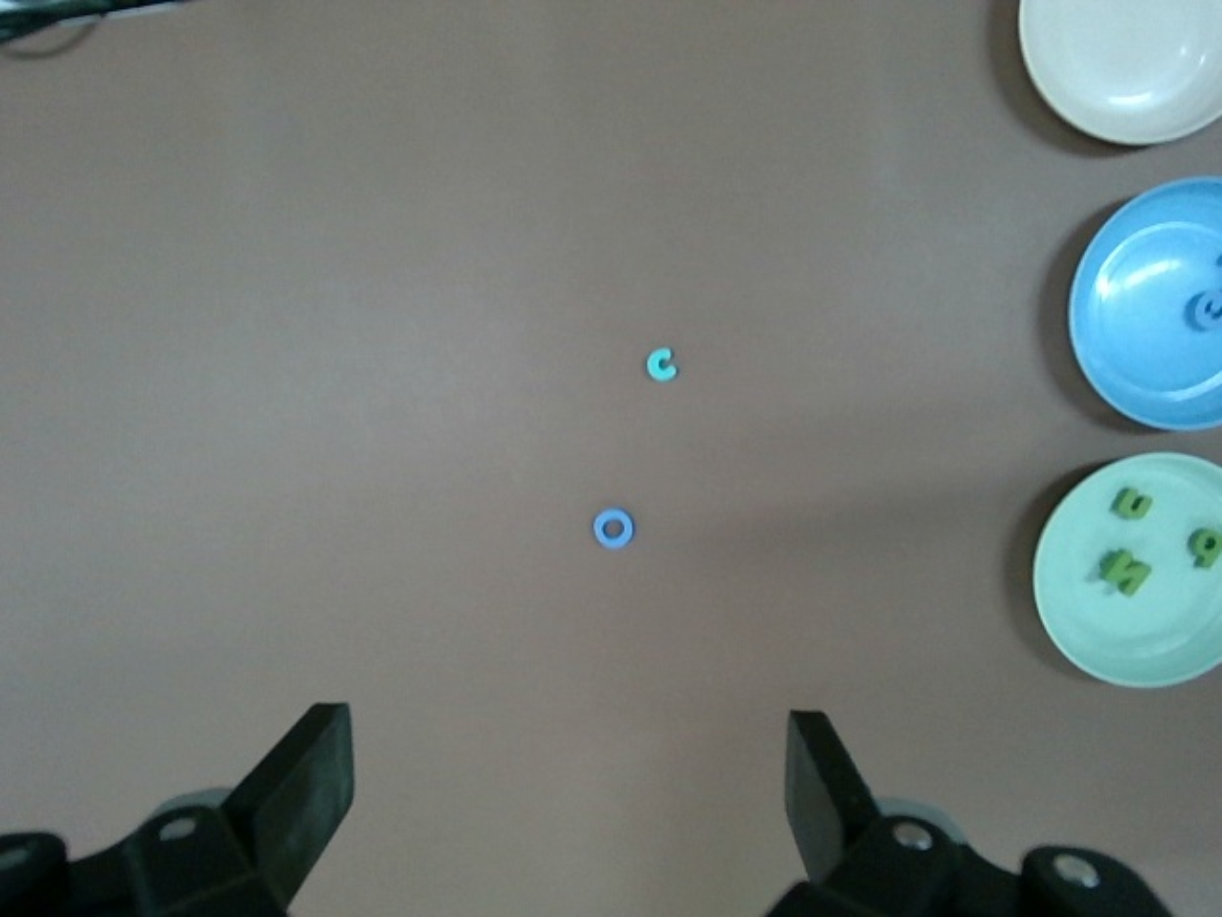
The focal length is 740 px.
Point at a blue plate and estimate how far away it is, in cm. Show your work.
Pixel: (1148, 281)
Edge pixels: (1145, 193), (1145, 423)
Size in the image = 423 - 193 = 230 px
Physical size ≈ 18.5 cm
Depth = focal length · physical size / size in the image = 740 · 18.5 / 230 = 59.5 cm
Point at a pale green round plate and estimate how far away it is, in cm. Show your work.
Pixel: (1131, 545)
Edge pixels: (1127, 459), (1127, 684)
Size in the image = 684 - 459 = 225 px
Physical size ≈ 19.2 cm
Depth = focal length · physical size / size in the image = 740 · 19.2 / 225 = 63.1 cm
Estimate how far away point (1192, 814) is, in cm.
65.9
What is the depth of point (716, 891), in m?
0.67
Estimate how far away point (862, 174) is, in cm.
60.4
